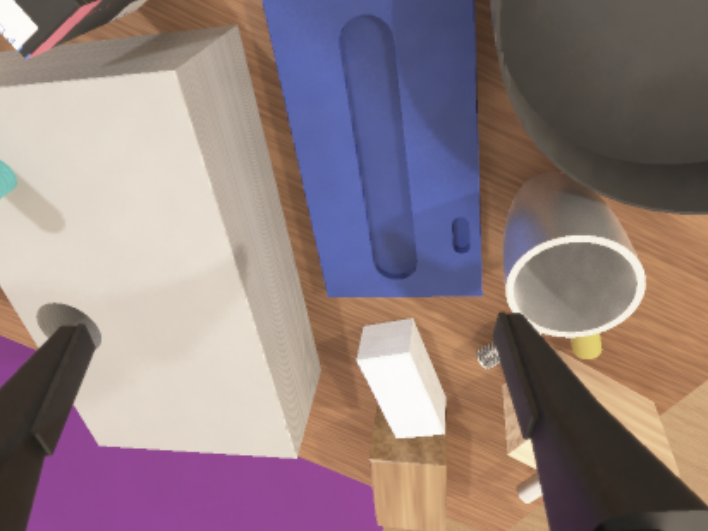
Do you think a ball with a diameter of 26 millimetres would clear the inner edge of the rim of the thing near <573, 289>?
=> Yes.
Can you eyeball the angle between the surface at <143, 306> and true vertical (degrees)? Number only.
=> 90
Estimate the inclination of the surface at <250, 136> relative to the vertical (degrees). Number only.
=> 0
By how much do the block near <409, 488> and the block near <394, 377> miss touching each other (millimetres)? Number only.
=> 4
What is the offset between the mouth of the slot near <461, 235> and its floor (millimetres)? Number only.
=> 5
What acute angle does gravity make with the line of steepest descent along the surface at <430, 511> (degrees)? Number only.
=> 90
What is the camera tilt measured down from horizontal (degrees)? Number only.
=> 51
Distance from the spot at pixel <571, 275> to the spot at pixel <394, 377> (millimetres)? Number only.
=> 108
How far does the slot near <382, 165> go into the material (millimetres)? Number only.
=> 4
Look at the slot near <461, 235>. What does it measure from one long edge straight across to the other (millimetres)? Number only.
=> 8
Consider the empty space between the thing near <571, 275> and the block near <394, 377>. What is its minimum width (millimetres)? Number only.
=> 76
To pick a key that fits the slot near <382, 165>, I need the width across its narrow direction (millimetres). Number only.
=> 22
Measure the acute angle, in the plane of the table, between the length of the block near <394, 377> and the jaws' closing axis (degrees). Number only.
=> 69
